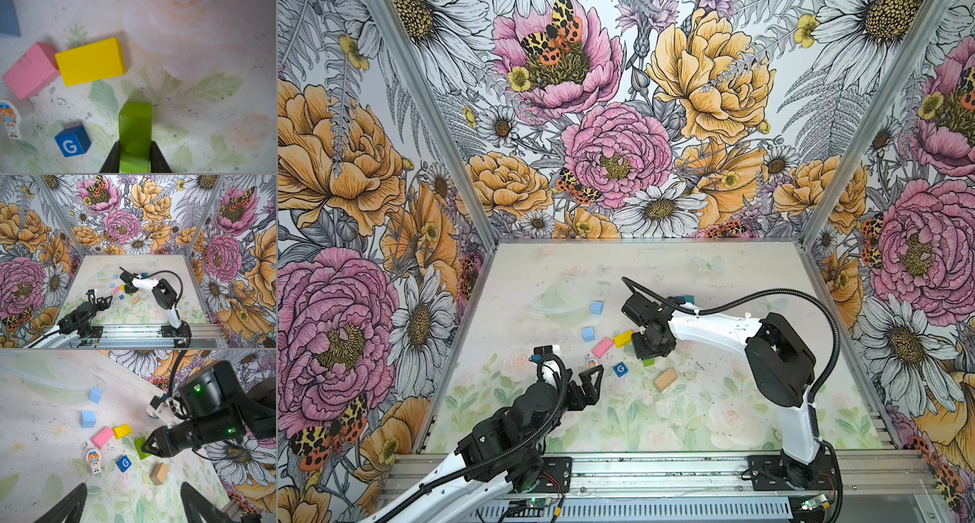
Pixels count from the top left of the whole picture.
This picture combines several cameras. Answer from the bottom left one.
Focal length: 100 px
Need to know how long the tan brick seen at [159, 474] is before moving on.
A) 3.8 cm
B) 6.7 cm
B)
